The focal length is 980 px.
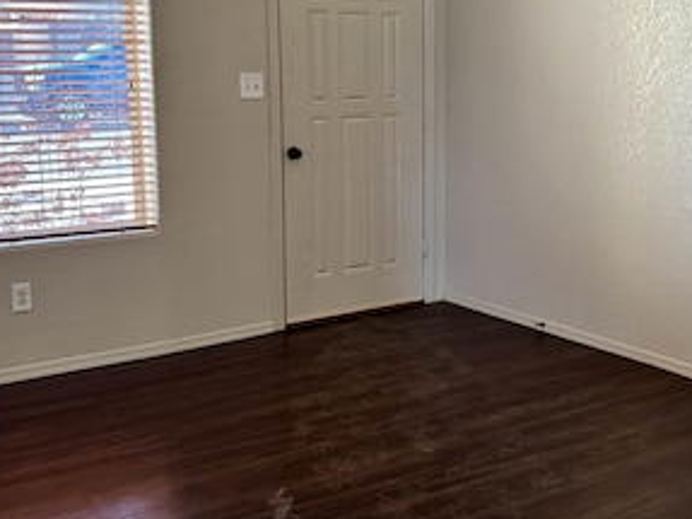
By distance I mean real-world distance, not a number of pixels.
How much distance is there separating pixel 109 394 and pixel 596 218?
2.28 m

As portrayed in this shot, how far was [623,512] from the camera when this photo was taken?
9.58 ft

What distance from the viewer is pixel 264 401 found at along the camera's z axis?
4057 millimetres

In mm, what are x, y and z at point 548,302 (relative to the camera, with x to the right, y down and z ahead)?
(1026, 219, 4850)

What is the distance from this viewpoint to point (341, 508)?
10.0ft

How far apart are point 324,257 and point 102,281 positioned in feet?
3.77

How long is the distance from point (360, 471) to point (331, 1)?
8.42ft

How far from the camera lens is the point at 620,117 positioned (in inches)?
168

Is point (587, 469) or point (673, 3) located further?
point (673, 3)

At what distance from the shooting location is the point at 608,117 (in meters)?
4.33

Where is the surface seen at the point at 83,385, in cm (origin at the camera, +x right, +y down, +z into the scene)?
(-109, 53, 434)

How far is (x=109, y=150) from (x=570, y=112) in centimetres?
210

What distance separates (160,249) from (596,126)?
82.4 inches

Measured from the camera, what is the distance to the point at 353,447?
139 inches

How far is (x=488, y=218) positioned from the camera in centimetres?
518

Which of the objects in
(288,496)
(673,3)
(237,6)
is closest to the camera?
(288,496)

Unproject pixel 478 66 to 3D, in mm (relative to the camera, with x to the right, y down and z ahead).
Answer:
(706, -1022, 5082)

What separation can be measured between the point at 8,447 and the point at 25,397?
21.6 inches

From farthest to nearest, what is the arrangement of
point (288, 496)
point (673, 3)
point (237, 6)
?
1. point (237, 6)
2. point (673, 3)
3. point (288, 496)

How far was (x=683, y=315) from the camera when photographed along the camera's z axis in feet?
13.4

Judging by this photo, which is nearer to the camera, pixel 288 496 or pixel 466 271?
pixel 288 496

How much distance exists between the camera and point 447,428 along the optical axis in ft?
12.0

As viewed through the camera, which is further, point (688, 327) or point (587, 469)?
point (688, 327)
